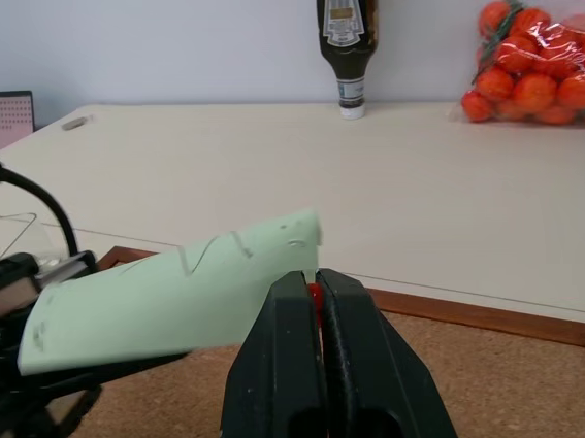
Operator: longest dimension the green note at (182, 299)
Answer in cm. Leave out the unit.
Robot: 9.3
Operator: Estimate the green note at (182, 299)'s real width, not how big it looks in the image. Answer in cm. Leave out the unit.
Robot: 3.3
